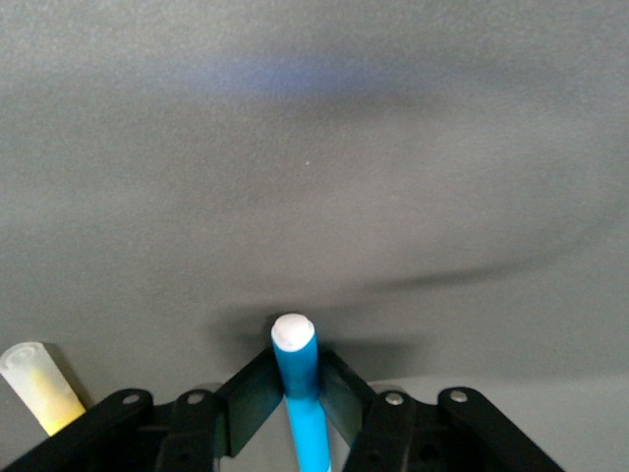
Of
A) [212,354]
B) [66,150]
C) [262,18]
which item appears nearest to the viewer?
[262,18]

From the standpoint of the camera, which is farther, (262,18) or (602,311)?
(602,311)

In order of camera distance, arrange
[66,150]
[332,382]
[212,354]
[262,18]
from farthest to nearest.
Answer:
[212,354]
[332,382]
[66,150]
[262,18]

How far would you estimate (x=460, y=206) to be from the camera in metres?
0.11

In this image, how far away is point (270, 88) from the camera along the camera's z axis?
98 mm

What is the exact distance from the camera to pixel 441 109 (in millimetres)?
99

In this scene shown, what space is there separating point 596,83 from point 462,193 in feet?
0.13

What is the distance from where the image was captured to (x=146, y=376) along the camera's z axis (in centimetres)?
16.5

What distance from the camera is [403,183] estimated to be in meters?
0.11

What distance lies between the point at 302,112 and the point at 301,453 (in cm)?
14.5

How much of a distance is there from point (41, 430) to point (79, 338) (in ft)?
0.27

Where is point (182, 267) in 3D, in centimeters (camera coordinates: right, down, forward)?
(-4.7, 1.1, 13.1)

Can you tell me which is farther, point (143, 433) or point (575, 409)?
point (575, 409)

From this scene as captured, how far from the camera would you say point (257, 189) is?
11.4cm

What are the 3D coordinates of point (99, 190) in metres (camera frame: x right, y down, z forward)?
(-0.067, -0.015, 0.117)

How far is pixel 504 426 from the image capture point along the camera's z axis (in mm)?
90

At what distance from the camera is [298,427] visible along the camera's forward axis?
156mm

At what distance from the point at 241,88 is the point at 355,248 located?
5.9cm

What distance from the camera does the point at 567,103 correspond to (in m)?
0.10

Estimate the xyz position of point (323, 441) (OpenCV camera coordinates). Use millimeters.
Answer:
(3, 89, 165)

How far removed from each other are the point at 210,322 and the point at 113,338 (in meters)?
0.04

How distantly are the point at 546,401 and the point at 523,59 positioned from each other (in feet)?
0.47
